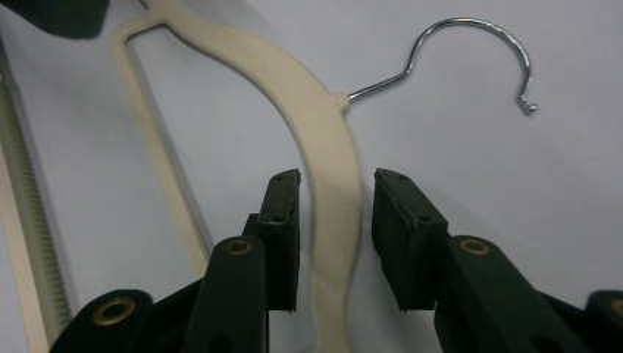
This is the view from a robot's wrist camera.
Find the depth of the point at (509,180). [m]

Approximately 0.114 m.

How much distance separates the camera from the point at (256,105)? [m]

I'd estimate 0.127 m.

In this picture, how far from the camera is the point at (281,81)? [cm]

12.7 cm.

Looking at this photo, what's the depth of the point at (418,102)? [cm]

Around 12.5 cm.

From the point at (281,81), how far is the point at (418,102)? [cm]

Roughly 5.4 cm in a straight line.

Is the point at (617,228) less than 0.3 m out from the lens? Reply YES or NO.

YES

